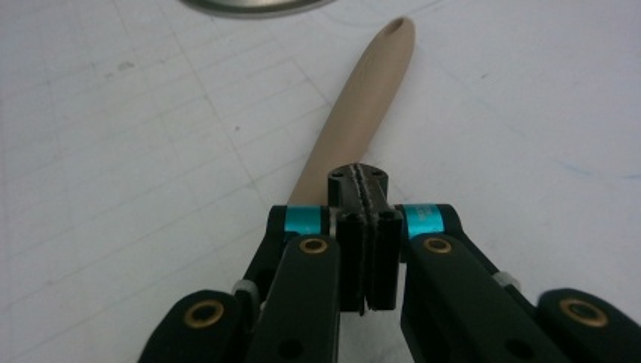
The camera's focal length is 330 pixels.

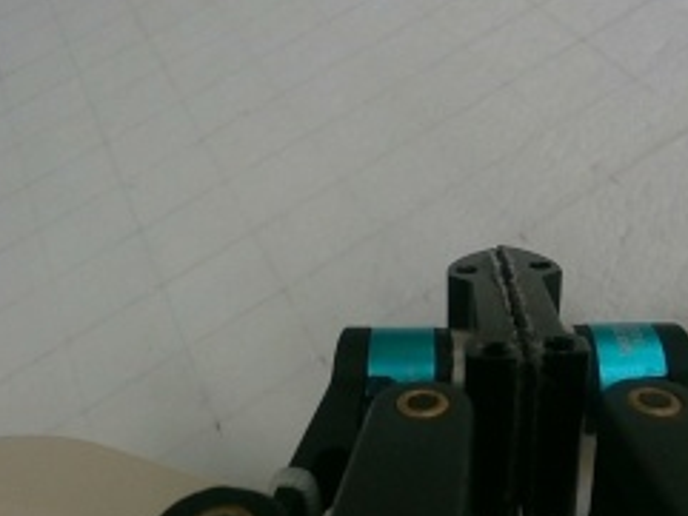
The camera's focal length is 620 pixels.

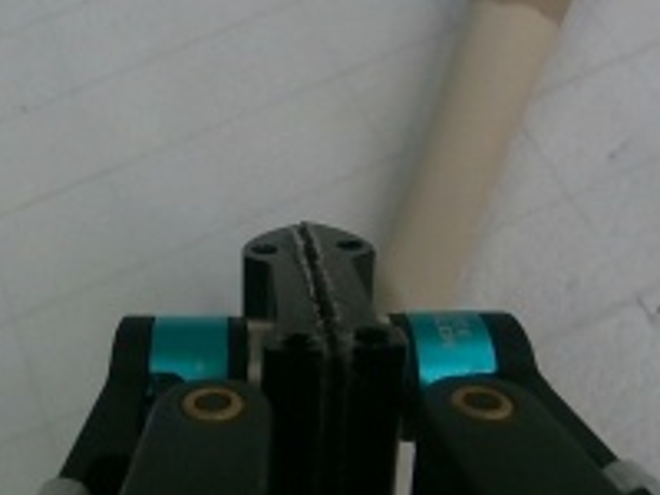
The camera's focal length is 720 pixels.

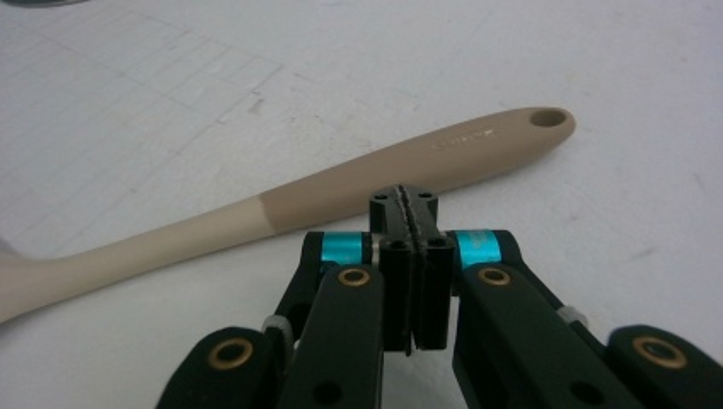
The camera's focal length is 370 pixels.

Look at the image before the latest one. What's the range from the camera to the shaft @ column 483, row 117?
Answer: Roughly 0.126 meters.
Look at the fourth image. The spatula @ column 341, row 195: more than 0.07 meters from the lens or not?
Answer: Yes.
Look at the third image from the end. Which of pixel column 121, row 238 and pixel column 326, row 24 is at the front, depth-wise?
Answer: Pixel column 121, row 238.
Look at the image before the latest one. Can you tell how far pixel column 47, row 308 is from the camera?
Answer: Roughly 0.117 meters.
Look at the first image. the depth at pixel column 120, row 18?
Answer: Roughly 0.201 meters.
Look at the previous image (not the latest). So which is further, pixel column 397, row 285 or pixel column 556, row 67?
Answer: Pixel column 556, row 67.
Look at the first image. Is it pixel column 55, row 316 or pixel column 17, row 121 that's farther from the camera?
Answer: Pixel column 17, row 121.
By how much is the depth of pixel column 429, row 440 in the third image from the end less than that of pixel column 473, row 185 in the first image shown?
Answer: 0.065 meters.
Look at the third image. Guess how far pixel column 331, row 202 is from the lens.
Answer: Roughly 0.127 meters.
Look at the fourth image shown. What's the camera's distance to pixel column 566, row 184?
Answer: Roughly 0.135 meters.
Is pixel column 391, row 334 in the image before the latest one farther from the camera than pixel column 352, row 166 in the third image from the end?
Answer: No.
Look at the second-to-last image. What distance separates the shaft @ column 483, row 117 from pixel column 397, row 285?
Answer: Roughly 0.039 meters.
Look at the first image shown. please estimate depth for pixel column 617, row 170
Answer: Roughly 0.125 meters.
